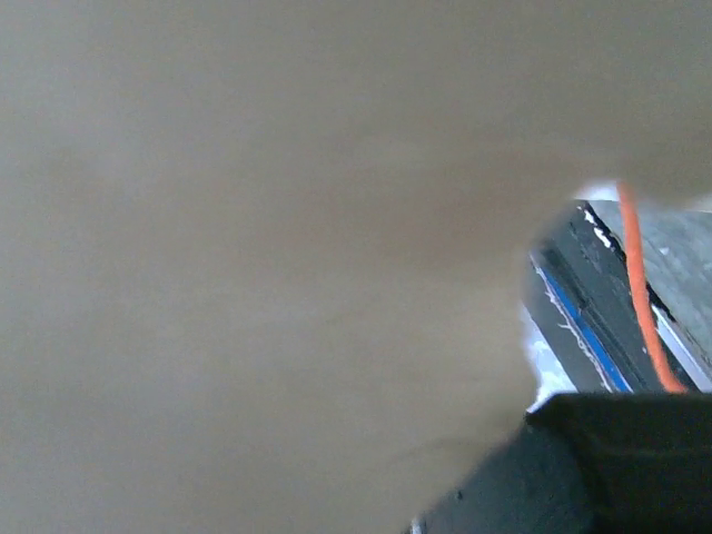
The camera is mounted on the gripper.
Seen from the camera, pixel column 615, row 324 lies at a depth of 20 centimetres.
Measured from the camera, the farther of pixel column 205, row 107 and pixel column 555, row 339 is pixel column 555, row 339.
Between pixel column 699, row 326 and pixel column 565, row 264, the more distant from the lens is pixel column 565, row 264.
